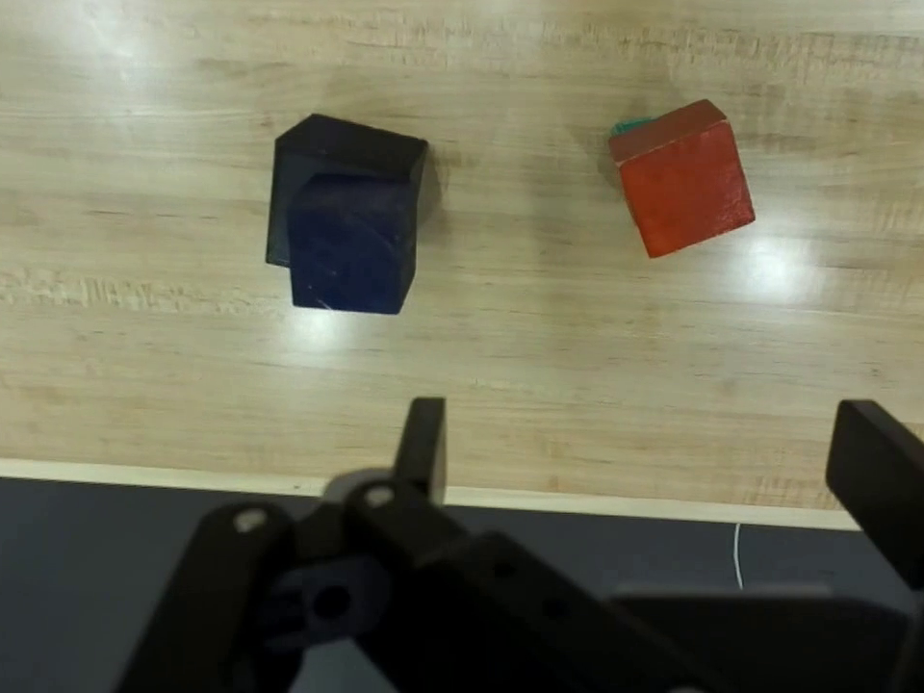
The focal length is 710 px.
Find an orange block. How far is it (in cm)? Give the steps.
Location: (688, 189)
Edge pixels: (625, 199), (738, 157)
Span in the image = √((738 - 625)² + (199 - 157)²) = 121 px
Real span ≈ 5.1 cm
Distance from the camera = focal length · real span / span in the image = 710 · 5.1 / 121 = 29.9 cm
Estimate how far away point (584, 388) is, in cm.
47.2
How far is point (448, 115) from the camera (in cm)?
39.1
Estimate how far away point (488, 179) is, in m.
0.41
